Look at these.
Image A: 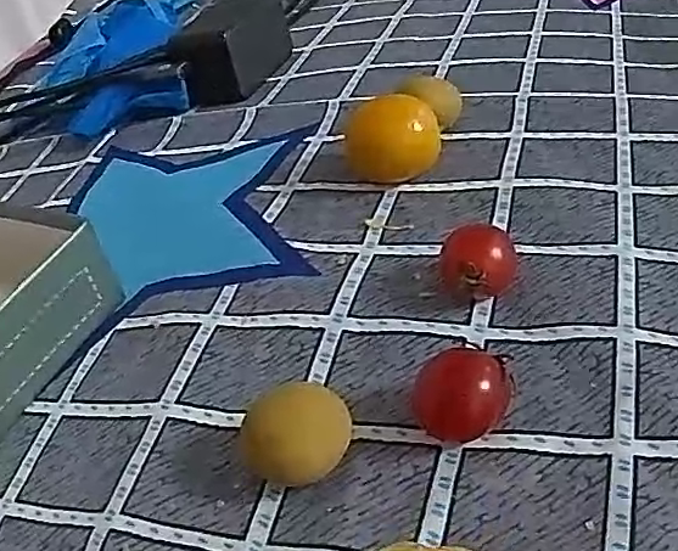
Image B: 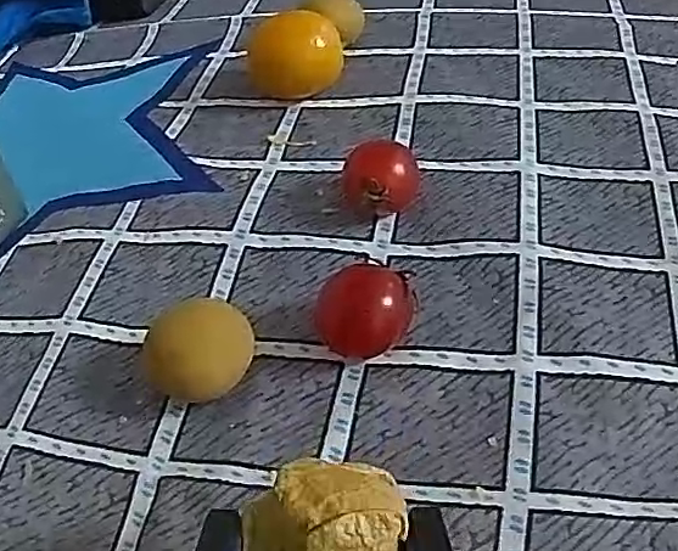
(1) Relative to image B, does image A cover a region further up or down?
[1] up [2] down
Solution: [1] up
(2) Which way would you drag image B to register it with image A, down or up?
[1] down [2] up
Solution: [1] down
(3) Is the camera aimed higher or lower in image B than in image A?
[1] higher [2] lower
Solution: [2] lower
